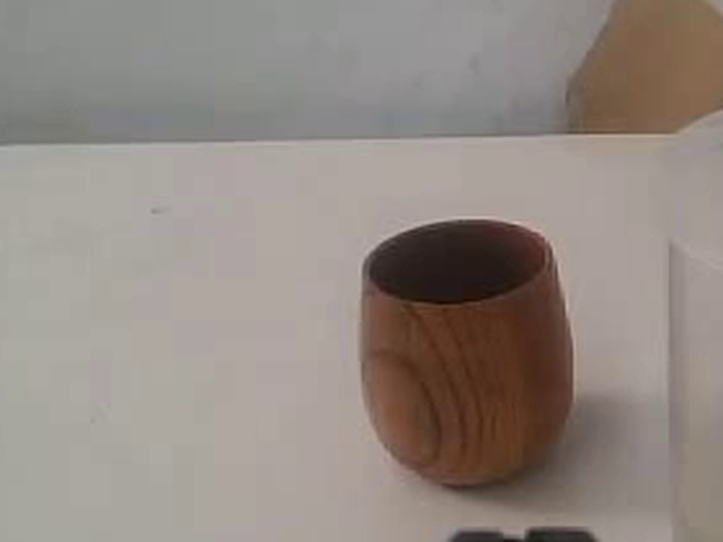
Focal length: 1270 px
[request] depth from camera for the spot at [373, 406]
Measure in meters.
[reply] 0.439 meters.
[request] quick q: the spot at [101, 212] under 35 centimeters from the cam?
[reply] No.
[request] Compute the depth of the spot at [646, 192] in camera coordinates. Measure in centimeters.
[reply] 63.3 centimeters.
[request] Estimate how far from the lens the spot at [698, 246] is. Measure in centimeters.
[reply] 31.1 centimeters.
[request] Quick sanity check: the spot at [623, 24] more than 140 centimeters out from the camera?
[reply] No.
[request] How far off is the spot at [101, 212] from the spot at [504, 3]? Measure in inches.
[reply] 9.6 inches.
